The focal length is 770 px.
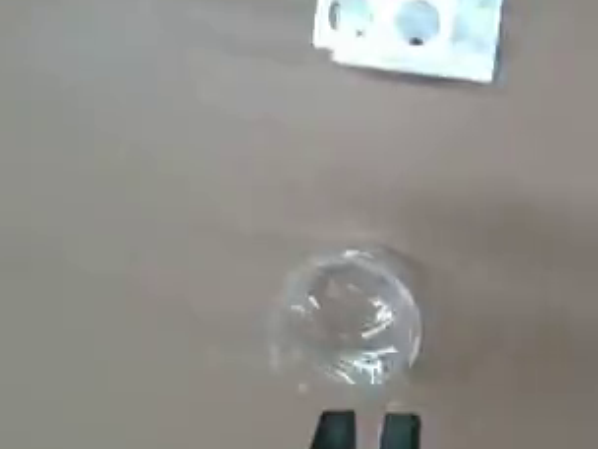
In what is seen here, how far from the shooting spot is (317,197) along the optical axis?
49.2 cm

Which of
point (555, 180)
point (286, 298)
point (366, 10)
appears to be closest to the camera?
point (366, 10)

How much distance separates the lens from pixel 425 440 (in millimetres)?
499

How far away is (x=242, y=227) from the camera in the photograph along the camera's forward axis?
0.502 metres

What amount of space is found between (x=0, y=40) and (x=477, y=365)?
368mm

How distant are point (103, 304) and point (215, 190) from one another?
106 mm

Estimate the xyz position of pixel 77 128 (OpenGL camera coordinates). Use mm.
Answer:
(-139, 61, -510)

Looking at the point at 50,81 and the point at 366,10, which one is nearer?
the point at 366,10

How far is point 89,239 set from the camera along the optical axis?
517 millimetres

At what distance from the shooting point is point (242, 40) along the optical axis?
0.488 m

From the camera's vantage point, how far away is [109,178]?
51.1 cm

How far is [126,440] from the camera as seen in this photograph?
52.9 centimetres

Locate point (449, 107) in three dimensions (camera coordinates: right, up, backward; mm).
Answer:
(95, 74, -474)

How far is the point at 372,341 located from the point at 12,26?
0.304 meters

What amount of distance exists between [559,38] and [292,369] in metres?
0.273

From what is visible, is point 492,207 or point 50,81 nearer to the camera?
point 492,207

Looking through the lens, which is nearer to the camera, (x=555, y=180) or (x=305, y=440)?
(x=555, y=180)

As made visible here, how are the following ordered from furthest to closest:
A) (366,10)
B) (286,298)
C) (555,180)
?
(286,298)
(555,180)
(366,10)

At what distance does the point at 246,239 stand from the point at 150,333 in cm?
8.9

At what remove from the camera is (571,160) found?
0.466m

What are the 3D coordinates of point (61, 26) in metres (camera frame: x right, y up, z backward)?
(-0.148, 0.125, -0.505)

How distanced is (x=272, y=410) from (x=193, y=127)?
0.191m

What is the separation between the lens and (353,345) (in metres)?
0.498
